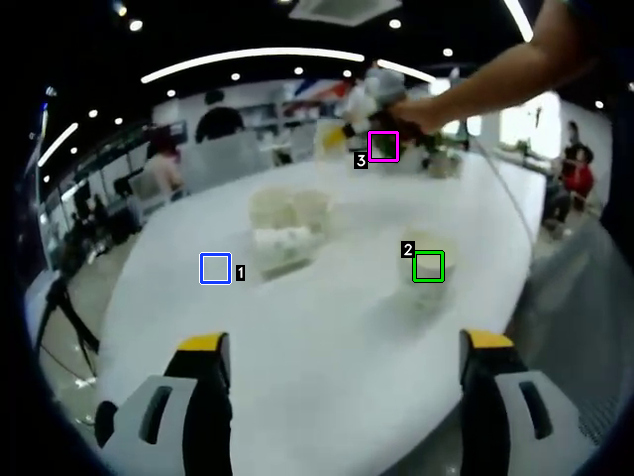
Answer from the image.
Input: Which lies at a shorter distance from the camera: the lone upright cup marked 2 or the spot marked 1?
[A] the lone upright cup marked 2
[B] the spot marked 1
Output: [A]
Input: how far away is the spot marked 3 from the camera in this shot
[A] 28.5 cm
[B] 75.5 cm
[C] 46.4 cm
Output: [B]
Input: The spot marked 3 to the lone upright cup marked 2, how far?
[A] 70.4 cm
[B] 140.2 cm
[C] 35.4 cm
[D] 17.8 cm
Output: [A]
